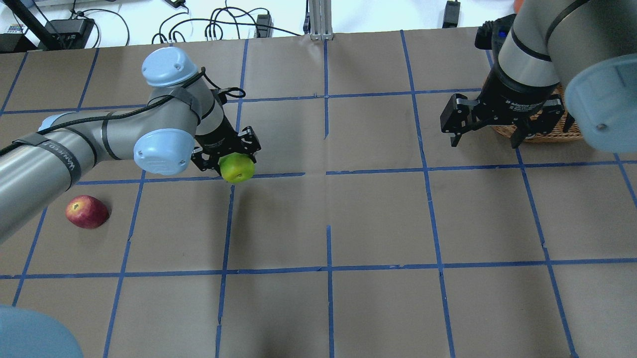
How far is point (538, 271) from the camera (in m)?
0.763
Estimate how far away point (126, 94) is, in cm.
103.3
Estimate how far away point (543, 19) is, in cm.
30.8
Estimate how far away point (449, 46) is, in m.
1.035
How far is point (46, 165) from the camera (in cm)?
41.9
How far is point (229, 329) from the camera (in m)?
0.743
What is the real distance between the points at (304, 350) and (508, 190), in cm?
59.7
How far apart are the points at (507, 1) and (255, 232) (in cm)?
115.8
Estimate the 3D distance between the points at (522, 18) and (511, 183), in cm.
59.1
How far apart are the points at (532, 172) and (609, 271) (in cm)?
26.1
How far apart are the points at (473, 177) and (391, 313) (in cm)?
38.7
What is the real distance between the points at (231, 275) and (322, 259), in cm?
21.1
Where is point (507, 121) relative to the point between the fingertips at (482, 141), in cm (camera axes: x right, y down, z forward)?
0.1, -2.0, -7.0
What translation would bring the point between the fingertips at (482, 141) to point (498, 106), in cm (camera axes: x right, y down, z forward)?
-3.9, -3.0, -12.5
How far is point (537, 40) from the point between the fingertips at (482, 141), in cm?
23.5
